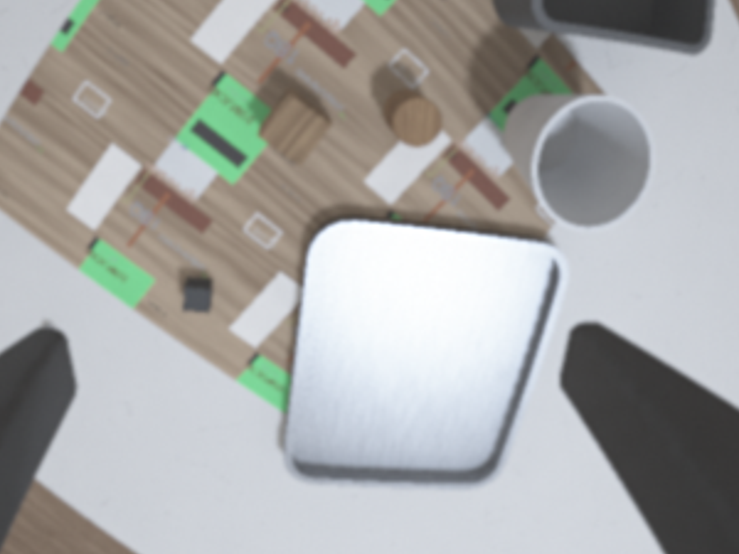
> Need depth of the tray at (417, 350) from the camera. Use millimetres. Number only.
490
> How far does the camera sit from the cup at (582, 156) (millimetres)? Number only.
421
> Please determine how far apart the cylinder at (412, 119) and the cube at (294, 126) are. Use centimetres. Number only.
7.4
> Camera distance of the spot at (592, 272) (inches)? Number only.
19.1
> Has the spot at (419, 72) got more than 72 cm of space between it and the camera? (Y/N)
N
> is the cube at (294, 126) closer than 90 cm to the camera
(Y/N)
Y
